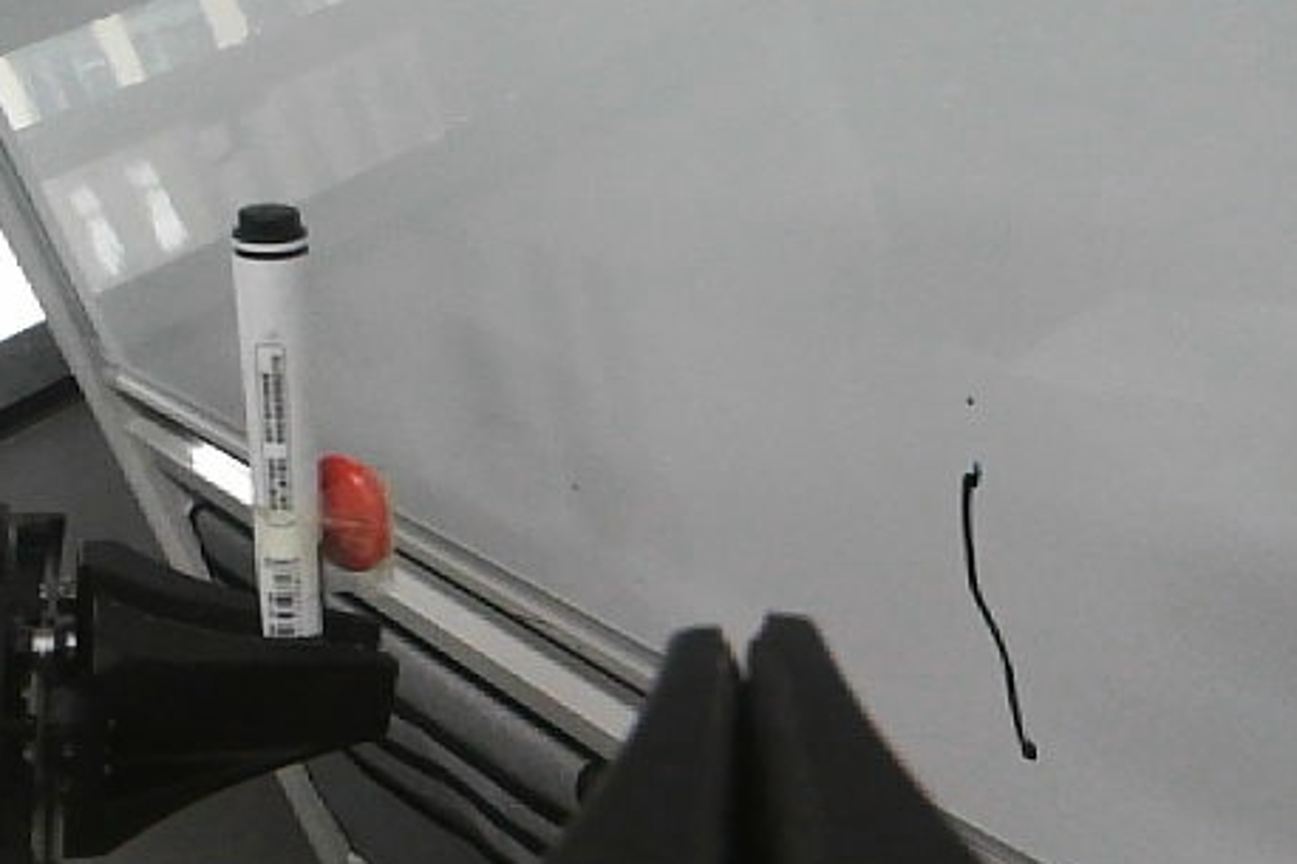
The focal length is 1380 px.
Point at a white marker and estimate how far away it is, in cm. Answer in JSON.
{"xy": [270, 230], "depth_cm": 28.9}
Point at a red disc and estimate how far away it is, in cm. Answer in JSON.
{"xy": [358, 508], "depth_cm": 31.9}
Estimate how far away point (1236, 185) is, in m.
0.217
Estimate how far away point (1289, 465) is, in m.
0.236
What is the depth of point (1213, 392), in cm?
24.0
